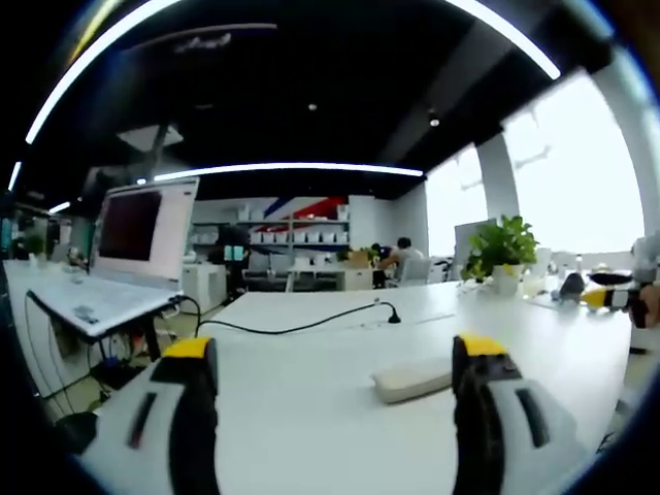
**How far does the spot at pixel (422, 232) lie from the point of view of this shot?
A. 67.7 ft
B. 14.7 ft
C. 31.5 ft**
B.

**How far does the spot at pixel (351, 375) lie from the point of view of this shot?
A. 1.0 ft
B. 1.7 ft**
A.

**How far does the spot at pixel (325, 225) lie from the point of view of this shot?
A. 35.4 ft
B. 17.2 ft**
B.

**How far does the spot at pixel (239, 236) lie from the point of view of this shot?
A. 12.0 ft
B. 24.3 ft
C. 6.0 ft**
A.

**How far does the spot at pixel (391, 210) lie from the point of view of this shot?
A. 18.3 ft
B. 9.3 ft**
A.

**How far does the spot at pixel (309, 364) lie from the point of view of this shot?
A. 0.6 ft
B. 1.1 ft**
B.

